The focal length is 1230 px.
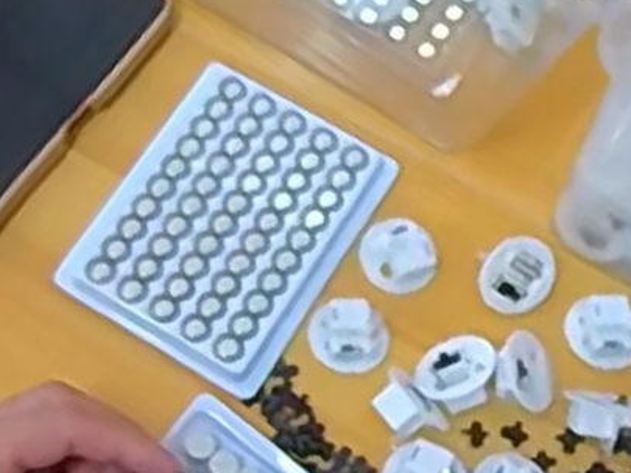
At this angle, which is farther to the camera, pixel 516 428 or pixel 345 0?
pixel 345 0

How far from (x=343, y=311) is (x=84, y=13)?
177 millimetres

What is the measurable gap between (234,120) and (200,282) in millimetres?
76

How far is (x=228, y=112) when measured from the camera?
1.748 feet

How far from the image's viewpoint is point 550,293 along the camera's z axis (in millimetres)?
534

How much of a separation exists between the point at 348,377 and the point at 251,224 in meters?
0.07

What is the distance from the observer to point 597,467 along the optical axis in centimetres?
50.4

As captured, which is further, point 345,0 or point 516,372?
point 345,0

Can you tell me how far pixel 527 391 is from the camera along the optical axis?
19.84 inches

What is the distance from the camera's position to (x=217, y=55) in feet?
1.82

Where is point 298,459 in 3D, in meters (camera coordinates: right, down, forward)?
(-0.007, 0.088, 0.485)

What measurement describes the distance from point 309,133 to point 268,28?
5.6 cm

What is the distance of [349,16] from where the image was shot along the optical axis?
558 mm

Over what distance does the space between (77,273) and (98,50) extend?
10.8cm

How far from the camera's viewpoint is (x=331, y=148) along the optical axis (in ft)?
1.75

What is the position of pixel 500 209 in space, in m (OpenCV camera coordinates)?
(0.081, -0.012, 0.565)

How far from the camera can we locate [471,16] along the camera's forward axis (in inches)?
22.17

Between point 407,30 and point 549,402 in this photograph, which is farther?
point 407,30

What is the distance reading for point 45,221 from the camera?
50.8cm

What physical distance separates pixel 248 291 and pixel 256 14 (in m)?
0.13

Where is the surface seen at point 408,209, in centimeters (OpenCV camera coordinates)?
(4.1, -1.2, 56.1)
